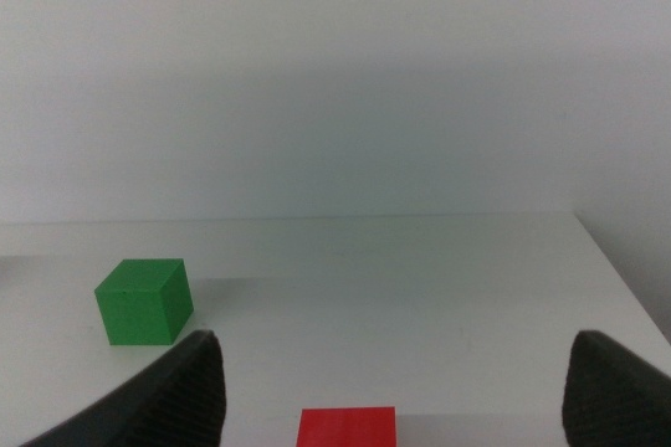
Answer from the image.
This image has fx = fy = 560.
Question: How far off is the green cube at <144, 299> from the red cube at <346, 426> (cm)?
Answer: 21.6 cm

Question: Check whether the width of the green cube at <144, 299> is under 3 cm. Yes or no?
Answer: no

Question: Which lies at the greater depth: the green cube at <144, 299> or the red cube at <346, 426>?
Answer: the green cube

